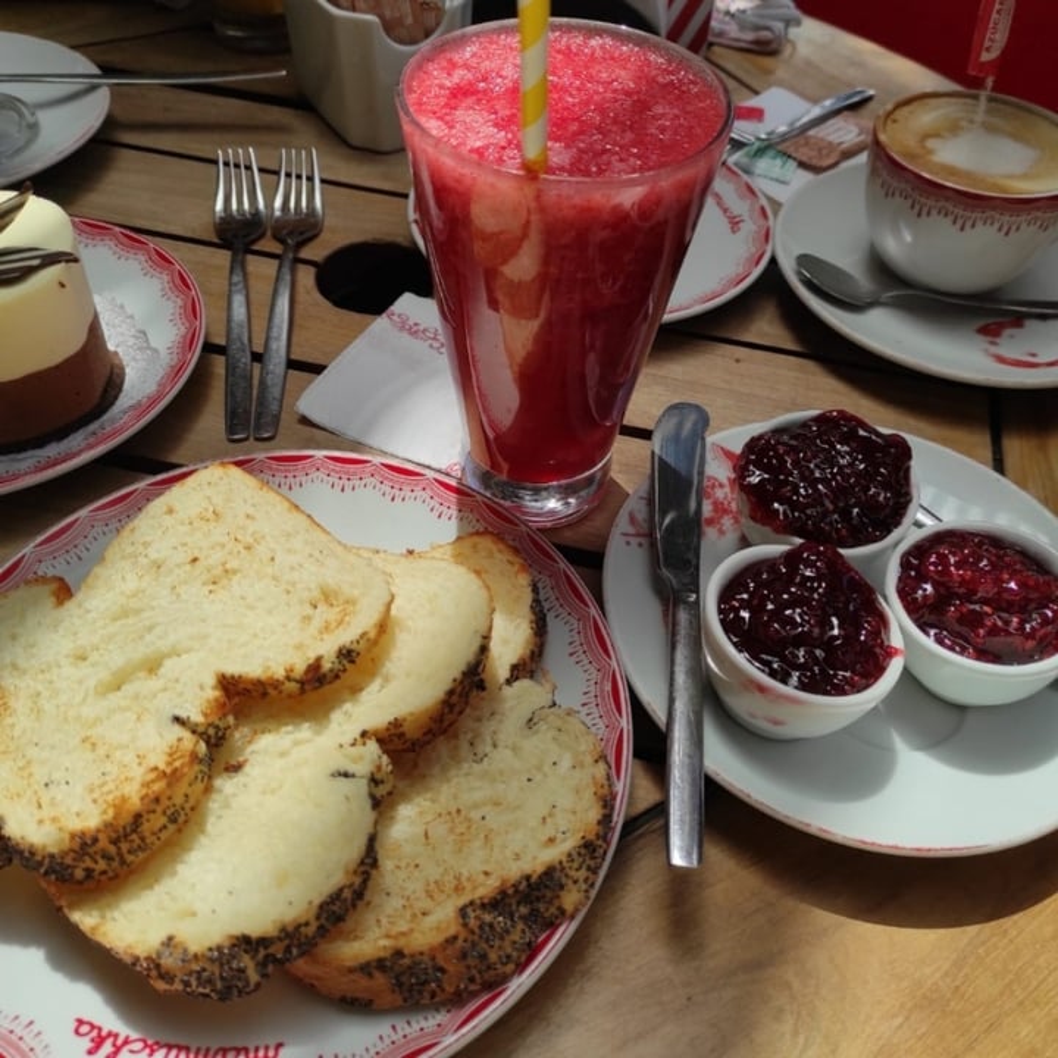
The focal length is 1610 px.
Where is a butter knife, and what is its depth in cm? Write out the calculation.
Pixel: (682, 619)
Endpoints: (678, 407), (686, 866)
Apparent size = √((686 - 678)² + (866 - 407)²) = 459 px
Actual size ≈ 13.4 cm
Depth = focal length × actual size / apparent size = 1610 × 13.4 / 459 = 47.0 cm
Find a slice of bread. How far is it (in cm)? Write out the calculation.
Pixel: (247, 861)
Endpoints: (130, 964), (376, 744)
Apparent size = √((376 - 130)² + (964 - 744)²) = 330 px
Actual size ≈ 8.2 cm
Depth = focal length × actual size / apparent size = 1610 × 8.2 / 330 = 40.0 cm
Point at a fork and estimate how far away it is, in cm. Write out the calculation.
Pixel: (293, 235)
Endpoints: (263, 438), (304, 150)
Apparent size = √((304 - 263)² + (438 - 150)²) = 291 px
Actual size ≈ 11.3 cm
Depth = focal length × actual size / apparent size = 1610 × 11.3 / 291 = 62.5 cm
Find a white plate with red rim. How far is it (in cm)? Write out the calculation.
Pixel: (709, 247)
Endpoints: (420, 250), (770, 244)
Apparent size = √((770 - 420)² + (250 - 244)²) = 350 px
Actual size ≈ 13.5 cm
Depth = focal length × actual size / apparent size = 1610 × 13.5 / 350 = 62.1 cm
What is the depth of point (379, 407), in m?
0.557
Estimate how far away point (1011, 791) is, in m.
0.439
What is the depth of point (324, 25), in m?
0.647
